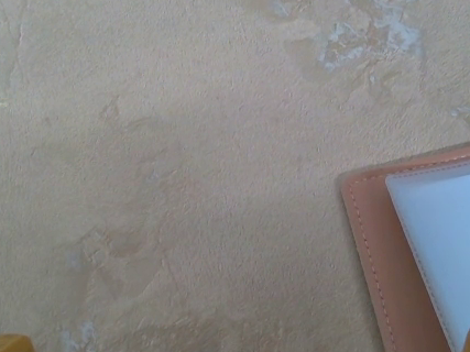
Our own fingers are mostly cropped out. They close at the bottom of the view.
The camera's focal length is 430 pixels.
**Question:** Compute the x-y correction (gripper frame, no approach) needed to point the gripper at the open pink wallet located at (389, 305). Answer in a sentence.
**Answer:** It's 51 millimeters to the right and 31 millimeters down in the gripper's frame.

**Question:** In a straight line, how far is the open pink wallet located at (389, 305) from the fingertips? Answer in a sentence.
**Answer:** The separation between the fingertips and the open pink wallet located at (389, 305) measures 78 millimeters.

